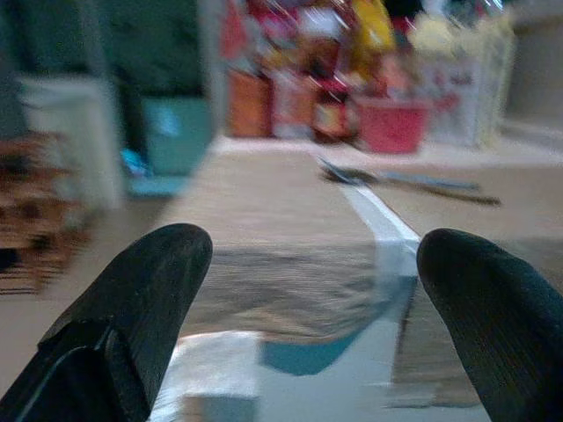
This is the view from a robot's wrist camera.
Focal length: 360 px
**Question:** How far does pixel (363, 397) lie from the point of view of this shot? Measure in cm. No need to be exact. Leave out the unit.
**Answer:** 38

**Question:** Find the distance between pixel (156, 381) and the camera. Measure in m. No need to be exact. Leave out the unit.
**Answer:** 0.07

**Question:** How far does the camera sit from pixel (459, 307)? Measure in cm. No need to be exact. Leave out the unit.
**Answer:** 8

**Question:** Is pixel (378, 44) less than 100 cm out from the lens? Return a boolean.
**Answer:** True

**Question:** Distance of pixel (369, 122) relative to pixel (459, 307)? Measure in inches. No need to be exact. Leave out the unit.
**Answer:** 20

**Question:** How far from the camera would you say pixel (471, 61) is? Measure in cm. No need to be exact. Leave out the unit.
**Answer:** 57

